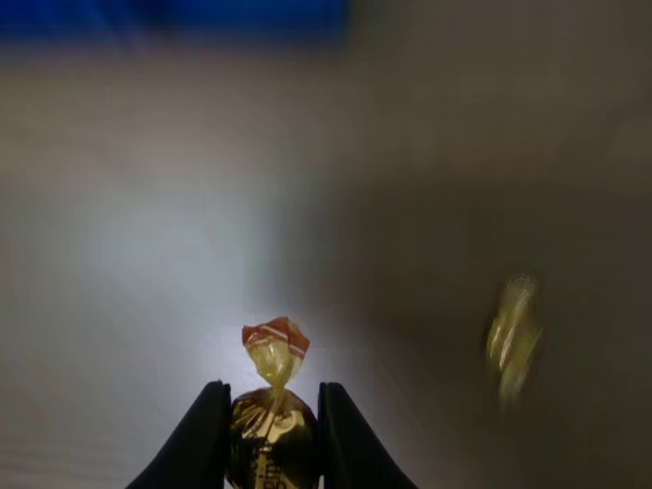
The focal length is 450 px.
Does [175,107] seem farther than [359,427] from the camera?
Yes

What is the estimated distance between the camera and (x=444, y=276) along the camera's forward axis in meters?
0.225

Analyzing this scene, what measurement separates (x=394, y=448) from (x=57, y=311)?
0.606ft

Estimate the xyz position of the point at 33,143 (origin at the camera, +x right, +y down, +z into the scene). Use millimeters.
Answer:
(-148, -51, 211)

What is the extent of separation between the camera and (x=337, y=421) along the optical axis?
0.252 ft

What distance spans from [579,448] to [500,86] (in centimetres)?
18.3

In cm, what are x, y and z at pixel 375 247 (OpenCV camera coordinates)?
(2.4, 0.2, 22.3)

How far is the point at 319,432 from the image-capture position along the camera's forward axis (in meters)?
0.088

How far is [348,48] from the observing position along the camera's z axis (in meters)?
0.218

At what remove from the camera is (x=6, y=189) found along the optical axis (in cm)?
21.1

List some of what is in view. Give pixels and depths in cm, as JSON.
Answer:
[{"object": "gold-wrapped candy", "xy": [272, 406], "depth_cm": 8.7}]

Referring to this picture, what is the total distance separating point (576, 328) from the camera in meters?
0.229

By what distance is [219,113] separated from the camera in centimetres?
21.6

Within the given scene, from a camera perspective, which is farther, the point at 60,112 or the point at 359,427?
the point at 60,112

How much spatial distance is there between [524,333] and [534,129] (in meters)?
0.099

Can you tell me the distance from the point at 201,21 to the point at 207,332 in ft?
0.476

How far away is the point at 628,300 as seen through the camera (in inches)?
9.05
